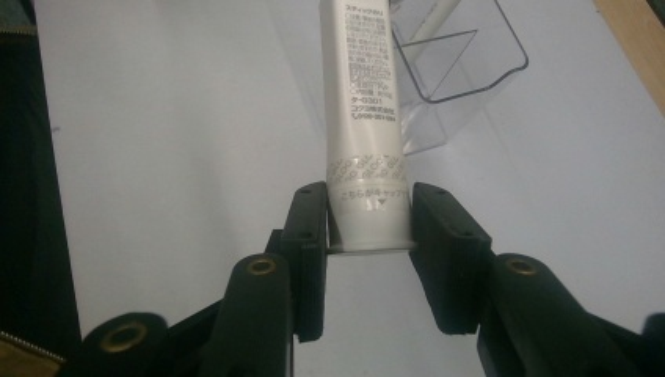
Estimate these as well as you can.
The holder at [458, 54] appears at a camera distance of 22cm.
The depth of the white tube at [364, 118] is 8cm.
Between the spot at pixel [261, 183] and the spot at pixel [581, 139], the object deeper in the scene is the spot at pixel [581, 139].
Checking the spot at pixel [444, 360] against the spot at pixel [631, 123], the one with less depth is the spot at pixel [444, 360].
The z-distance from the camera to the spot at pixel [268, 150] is 26cm.
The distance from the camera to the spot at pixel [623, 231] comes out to 28cm.
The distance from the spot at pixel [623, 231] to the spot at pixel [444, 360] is 19cm.
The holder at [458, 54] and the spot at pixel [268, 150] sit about 15cm from each other.
